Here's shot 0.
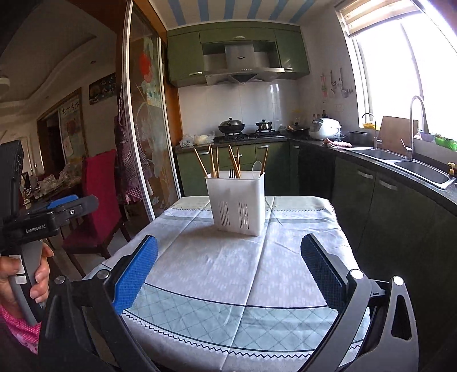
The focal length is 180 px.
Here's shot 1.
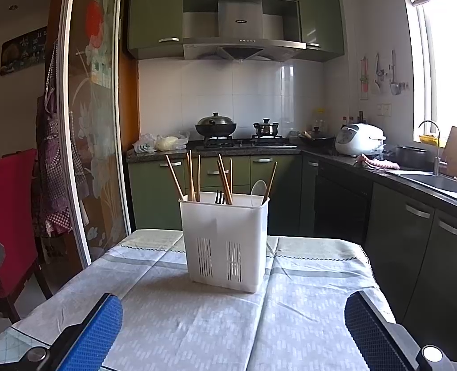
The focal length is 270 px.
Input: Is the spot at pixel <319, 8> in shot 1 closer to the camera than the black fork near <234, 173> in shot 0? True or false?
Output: false
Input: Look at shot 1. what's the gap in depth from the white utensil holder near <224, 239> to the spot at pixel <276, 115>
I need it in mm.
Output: 2028mm
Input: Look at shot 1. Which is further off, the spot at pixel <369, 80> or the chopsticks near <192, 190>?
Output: the spot at pixel <369, 80>
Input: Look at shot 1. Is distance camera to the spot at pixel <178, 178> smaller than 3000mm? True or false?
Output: true
